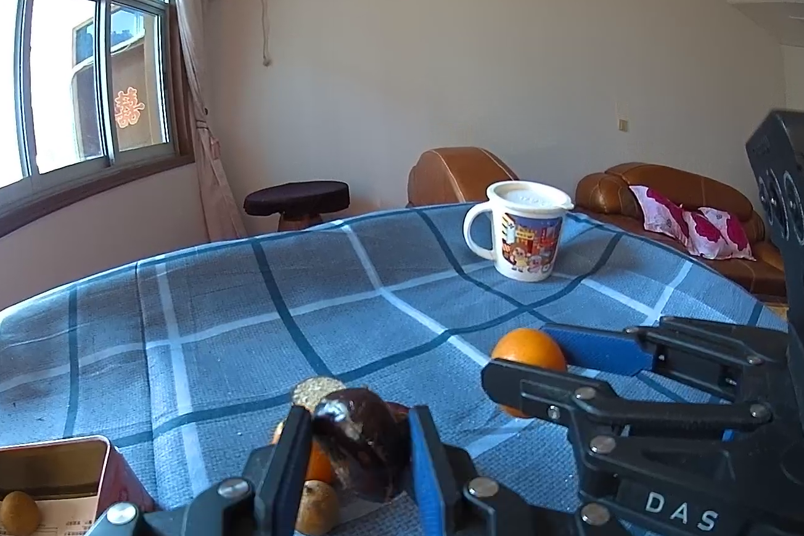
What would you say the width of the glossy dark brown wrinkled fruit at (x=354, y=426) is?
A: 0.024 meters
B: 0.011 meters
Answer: A: 0.024 meters
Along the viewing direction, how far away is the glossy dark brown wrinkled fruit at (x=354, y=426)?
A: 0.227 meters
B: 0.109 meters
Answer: B: 0.109 meters
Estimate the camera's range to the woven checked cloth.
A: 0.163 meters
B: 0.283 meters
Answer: B: 0.283 meters
